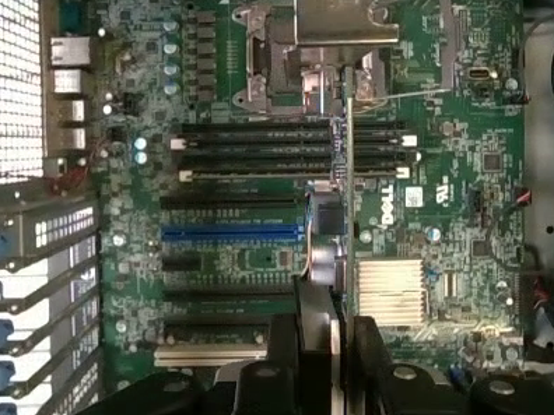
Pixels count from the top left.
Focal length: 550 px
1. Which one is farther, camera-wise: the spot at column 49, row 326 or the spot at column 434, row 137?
the spot at column 434, row 137
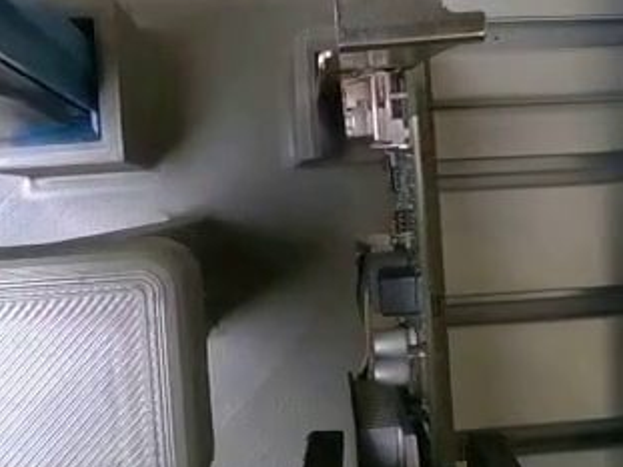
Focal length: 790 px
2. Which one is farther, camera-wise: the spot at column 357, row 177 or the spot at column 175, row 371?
the spot at column 357, row 177
